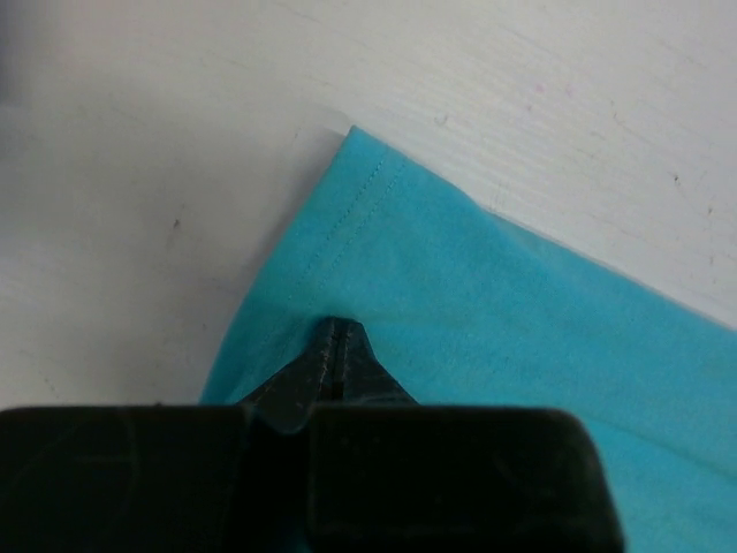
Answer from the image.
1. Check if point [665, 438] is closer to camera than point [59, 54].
No
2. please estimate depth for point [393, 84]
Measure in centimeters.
14.9
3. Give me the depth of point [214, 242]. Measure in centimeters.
14.5
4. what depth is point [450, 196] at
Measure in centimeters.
14.9
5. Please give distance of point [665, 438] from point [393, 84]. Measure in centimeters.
16.4
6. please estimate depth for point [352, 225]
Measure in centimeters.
14.6
